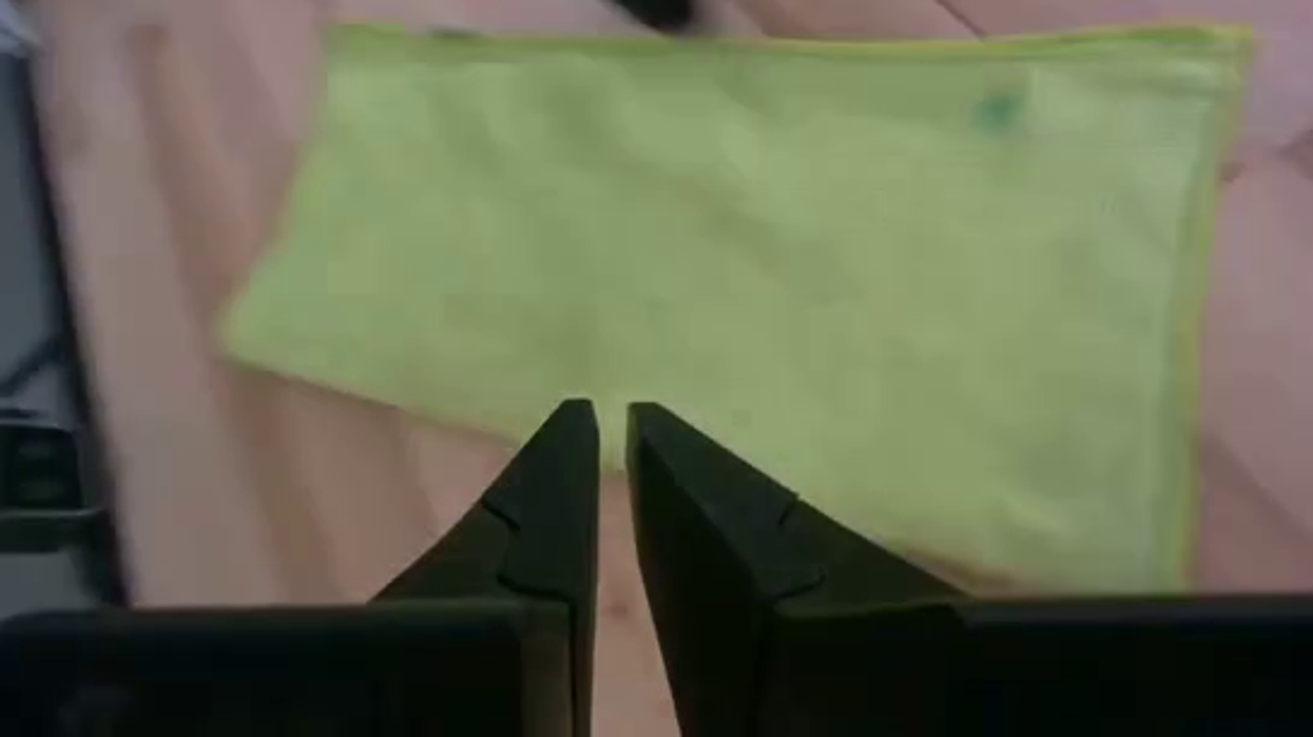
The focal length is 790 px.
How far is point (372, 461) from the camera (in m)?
0.28
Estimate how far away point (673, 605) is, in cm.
8.6
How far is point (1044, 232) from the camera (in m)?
0.21
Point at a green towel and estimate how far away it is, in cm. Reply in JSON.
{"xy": [844, 244], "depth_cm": 23.0}
